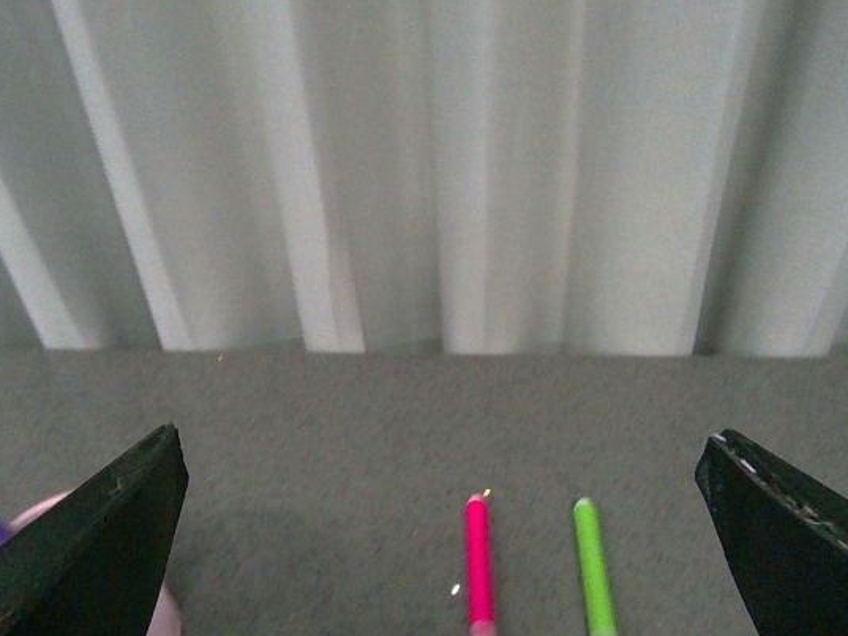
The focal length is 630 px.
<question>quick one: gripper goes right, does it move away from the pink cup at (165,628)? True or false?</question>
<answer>true</answer>
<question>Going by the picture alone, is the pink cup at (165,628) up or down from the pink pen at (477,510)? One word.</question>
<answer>down</answer>
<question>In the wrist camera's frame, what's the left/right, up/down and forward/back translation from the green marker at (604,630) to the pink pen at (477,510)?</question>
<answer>left: 62 millimetres, up: 44 millimetres and forward: 83 millimetres</answer>
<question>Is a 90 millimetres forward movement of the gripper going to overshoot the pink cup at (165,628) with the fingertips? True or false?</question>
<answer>false</answer>
